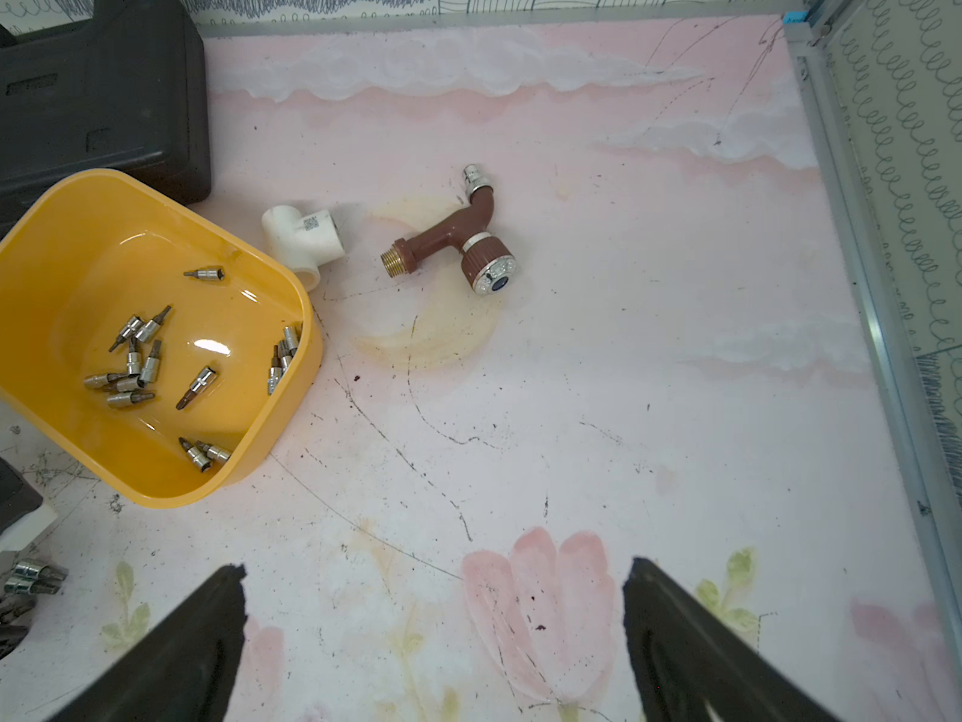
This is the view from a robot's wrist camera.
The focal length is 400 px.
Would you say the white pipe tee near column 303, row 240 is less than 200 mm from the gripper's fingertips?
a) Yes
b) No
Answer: b) No
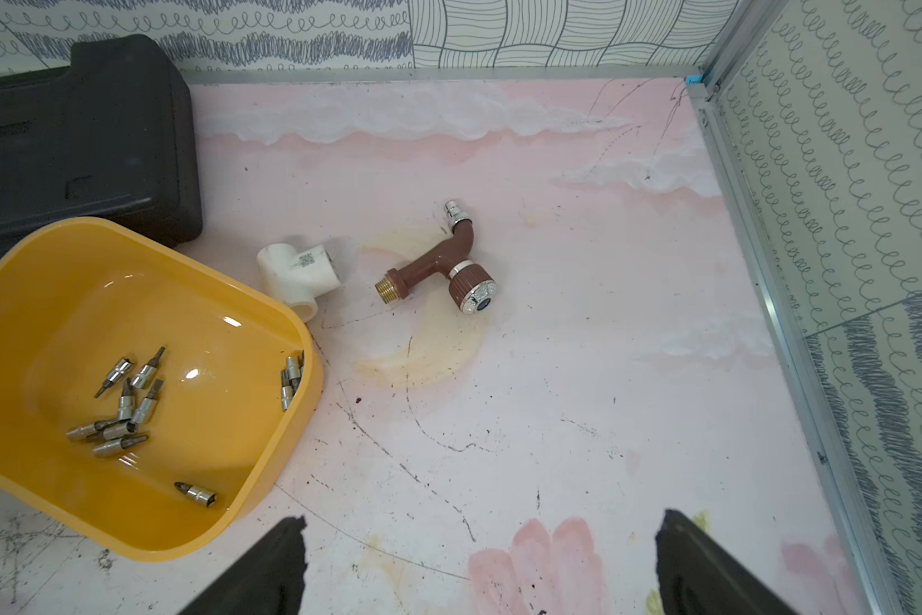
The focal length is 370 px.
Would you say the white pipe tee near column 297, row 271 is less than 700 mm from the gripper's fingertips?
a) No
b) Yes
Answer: b) Yes
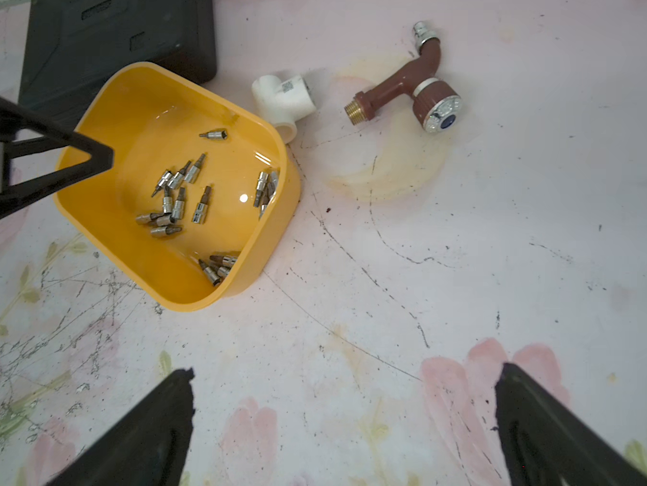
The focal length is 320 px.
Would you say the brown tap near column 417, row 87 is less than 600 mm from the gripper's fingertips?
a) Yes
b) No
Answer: a) Yes
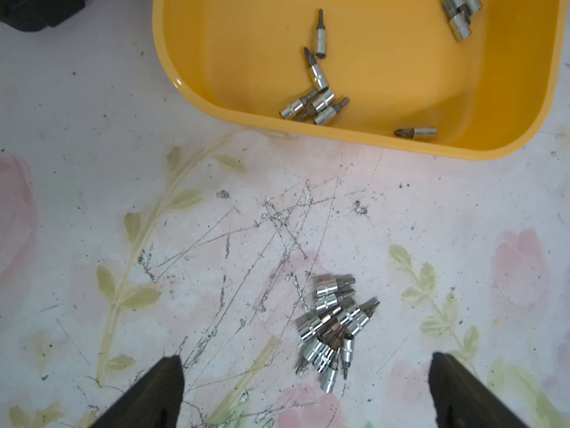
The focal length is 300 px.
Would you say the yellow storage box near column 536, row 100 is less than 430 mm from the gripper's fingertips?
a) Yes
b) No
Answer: a) Yes
